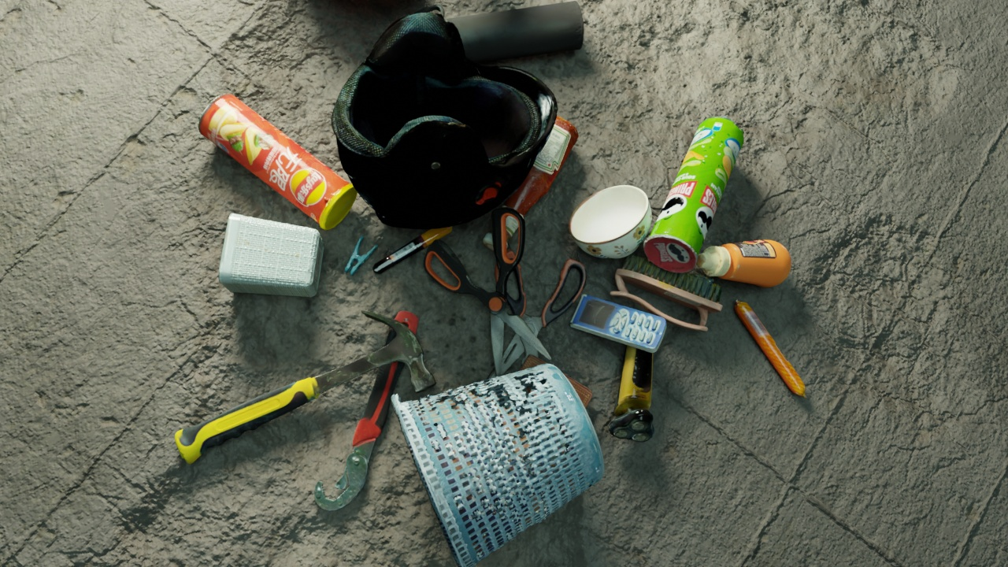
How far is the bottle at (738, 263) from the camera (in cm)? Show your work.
Edge pixels: (699, 254), (789, 272)
True size parallel to the image plane ≈ 12.5 cm
Size in the image = sqrt((789 - 699)^2 + (272 - 254)^2) = 92 px
Focal length ≈ 720 px
Distance from the camera = focal length * true size / size in the image = 720 * 12.5 / 92 = 97.8 cm
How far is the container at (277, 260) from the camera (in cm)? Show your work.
Edge pixels: (221, 250), (320, 268)
True size parallel to the image plane ≈ 13.0 cm
Size in the image = sqrt((320 - 221)^2 + (268 - 250)^2) = 101 px
Distance from the camera = focal length * true size / size in the image = 720 * 13.0 / 101 = 92.7 cm
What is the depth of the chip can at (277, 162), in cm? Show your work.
Edge pixels: (209, 105), (347, 214)
True size parallel to the image plane ≈ 23.4 cm
Size in the image = sqrt((347 - 209)^2 + (214 - 105)^2) = 176 px
Distance from the camera = focal length * true size / size in the image = 720 * 23.4 / 176 = 95.7 cm
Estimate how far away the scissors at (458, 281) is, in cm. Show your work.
Edge pixels: (437, 240), (507, 370)
True size parallel to the image plane ≈ 19.6 cm
Size in the image = sqrt((507 - 437)^2 + (370 - 240)^2) = 148 px
Distance from the camera = focal length * true size / size in the image = 720 * 19.6 / 148 = 95.4 cm
